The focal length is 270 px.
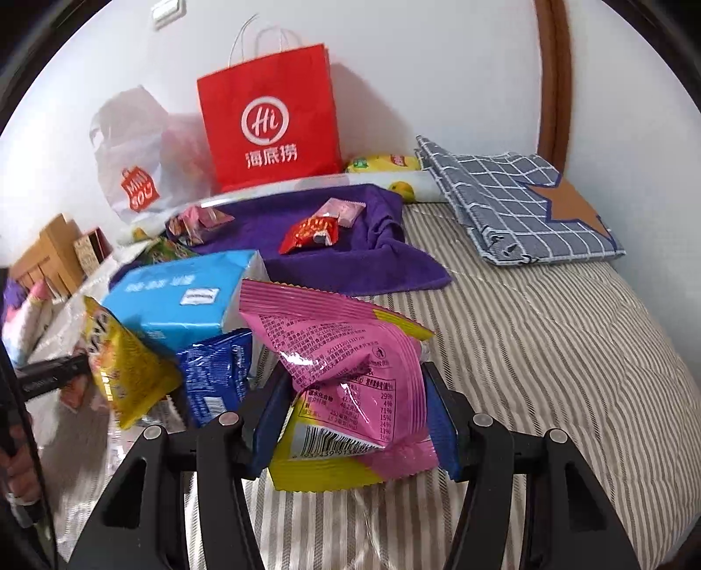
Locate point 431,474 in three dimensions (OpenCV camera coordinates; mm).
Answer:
(39, 90, 114)

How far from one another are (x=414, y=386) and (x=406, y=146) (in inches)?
20.17

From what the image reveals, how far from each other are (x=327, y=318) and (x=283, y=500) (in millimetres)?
98

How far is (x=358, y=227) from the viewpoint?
0.309 meters

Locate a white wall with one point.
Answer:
(438,66)

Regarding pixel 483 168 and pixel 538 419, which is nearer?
pixel 538 419

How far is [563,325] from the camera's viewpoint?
0.183 meters

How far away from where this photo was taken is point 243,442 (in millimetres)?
68

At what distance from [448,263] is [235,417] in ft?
0.788

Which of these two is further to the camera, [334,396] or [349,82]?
[349,82]

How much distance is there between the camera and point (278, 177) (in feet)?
1.358

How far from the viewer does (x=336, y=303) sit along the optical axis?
0.124 m

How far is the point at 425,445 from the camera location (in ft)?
0.372

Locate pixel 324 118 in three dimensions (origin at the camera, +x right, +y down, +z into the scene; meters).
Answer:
(-0.049, -0.278, 0.348)

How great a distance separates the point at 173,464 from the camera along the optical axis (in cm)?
5.6

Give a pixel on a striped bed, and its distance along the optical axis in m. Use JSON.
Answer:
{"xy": [548, 333], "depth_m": 0.177}

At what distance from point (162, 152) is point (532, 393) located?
1.948ft

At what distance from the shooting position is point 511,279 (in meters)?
0.232

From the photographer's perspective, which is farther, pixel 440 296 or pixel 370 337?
pixel 440 296
